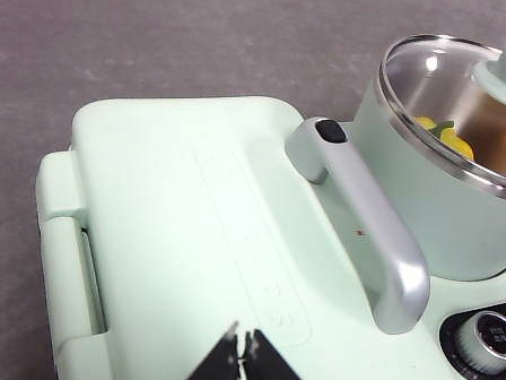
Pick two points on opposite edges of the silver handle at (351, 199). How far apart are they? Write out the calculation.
Physical span ≈ 13.5 cm
Endpoints: (310, 119), (416, 321)
Apparent span = √((416 − 310)² + (321 − 119)²) = 228 px
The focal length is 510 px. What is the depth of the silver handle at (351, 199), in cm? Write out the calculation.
Depth = focal length × physical span ÷ apparent span = 510 × 13.5 ÷ 228 = 30.2 cm
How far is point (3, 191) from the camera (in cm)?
38.2
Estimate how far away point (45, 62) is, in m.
0.488
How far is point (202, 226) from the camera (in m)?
0.288
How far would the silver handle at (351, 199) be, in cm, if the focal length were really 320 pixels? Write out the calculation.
Depth = focal length × physical span ÷ apparent span = 320 × 13.5 ÷ 228 = 18.9 cm
